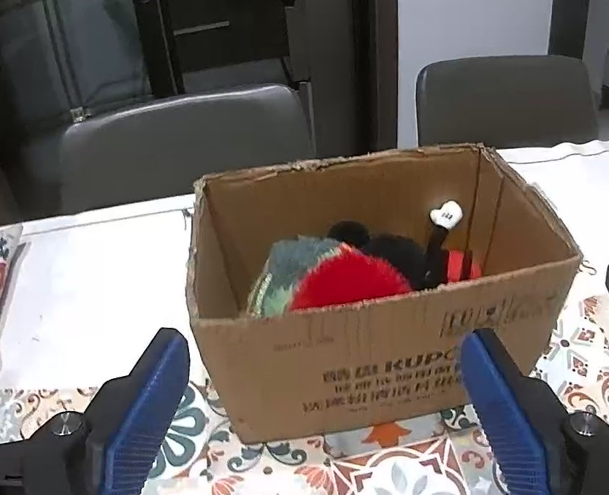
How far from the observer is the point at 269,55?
9.972 ft

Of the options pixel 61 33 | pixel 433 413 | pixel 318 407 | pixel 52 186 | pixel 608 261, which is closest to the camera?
pixel 318 407

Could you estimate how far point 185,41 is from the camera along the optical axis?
2.901 m

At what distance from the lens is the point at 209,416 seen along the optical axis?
0.342 m

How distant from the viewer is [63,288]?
470 millimetres

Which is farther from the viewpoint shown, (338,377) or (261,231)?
(261,231)

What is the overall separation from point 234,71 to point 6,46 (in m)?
1.971

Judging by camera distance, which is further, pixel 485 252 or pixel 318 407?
pixel 485 252

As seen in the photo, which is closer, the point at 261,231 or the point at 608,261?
the point at 261,231

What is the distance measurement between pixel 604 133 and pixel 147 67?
90.67 inches

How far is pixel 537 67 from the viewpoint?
640 millimetres

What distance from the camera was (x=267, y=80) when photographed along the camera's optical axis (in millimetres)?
2825

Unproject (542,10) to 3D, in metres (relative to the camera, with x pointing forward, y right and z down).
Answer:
(1.225, 0.813, -0.804)

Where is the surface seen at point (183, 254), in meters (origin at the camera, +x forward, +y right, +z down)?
(0.501, -0.138, 0.009)

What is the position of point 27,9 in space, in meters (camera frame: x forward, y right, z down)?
(1.109, -0.921, -0.755)

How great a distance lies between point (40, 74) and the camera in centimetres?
126.7

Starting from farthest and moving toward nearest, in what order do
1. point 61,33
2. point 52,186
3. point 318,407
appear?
point 52,186, point 61,33, point 318,407

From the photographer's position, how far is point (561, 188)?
1.741 feet

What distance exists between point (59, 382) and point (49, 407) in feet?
0.091

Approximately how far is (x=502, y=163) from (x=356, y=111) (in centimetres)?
140.8

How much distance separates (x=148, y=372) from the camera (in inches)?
4.00

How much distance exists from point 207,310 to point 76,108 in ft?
4.685

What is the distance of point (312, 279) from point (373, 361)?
6.0 centimetres
